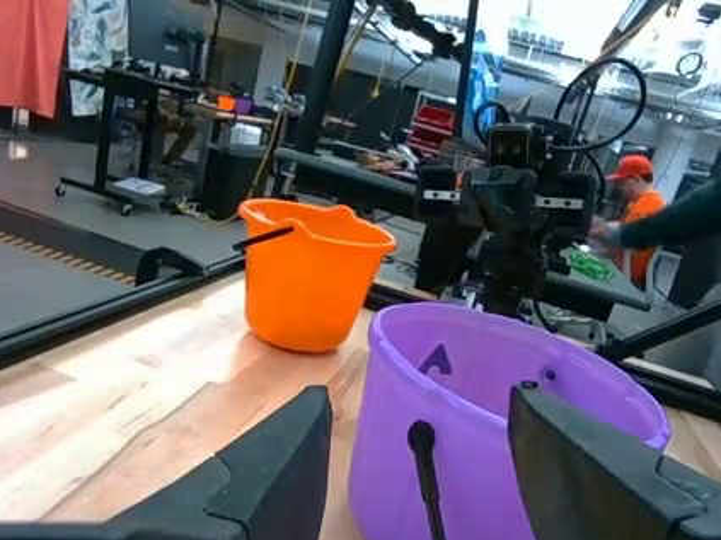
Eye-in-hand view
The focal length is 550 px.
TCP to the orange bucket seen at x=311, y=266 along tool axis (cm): 41
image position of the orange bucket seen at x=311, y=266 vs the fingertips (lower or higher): higher
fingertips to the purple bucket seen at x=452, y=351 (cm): 30
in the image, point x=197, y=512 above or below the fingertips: below
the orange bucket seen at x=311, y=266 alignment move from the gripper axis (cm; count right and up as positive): (-7, -8)
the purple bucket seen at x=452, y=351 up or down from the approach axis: down
